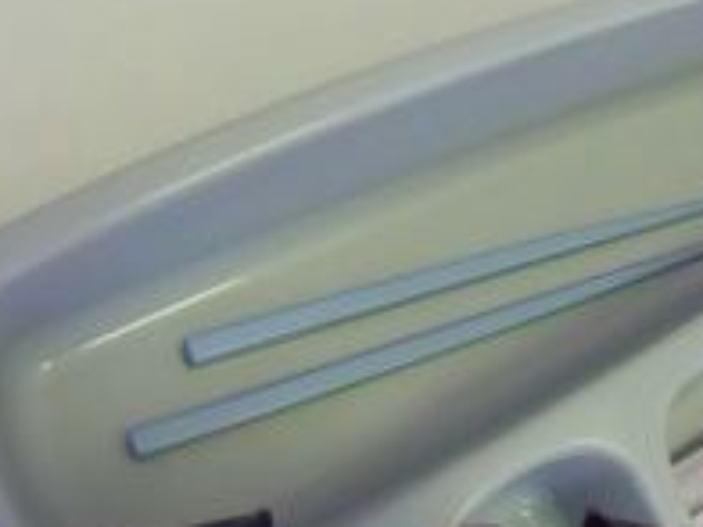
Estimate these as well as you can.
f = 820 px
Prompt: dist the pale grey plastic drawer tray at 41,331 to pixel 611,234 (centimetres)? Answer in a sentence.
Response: Between the pale grey plastic drawer tray at 41,331 and pixel 611,234, the distance is 15.5 cm.

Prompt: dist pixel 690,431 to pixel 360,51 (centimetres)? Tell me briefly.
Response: Between pixel 690,431 and pixel 360,51, the distance is 14.5 cm.

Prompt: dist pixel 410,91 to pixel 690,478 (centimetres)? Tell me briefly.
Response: Between pixel 410,91 and pixel 690,478, the distance is 12.5 cm.

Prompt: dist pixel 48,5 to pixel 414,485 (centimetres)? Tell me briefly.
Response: Between pixel 48,5 and pixel 414,485, the distance is 17.1 cm.

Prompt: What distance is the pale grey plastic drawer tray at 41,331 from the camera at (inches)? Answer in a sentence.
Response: Seen from the camera, the pale grey plastic drawer tray at 41,331 lies at a depth of 6.8 in.

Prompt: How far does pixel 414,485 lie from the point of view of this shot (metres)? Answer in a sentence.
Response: Seen from the camera, pixel 414,485 lies at a depth of 0.147 m.

